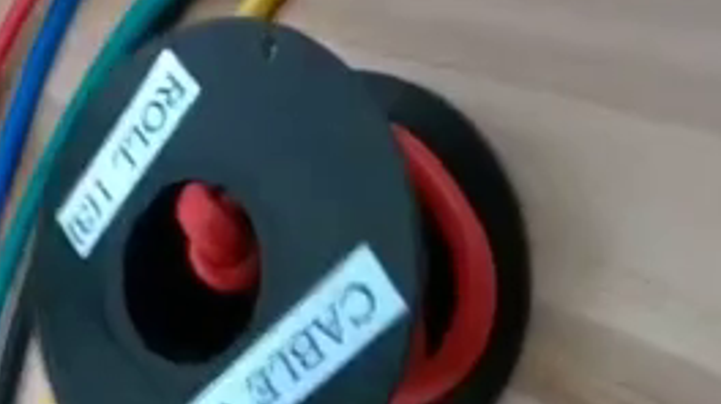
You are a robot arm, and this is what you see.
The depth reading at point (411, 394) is 122 millimeters.
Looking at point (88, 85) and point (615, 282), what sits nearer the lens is point (615, 282).
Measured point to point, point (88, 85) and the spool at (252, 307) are 70 millimeters apart.
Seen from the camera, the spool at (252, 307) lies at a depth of 118 millimeters.
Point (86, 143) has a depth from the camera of 127 millimeters.
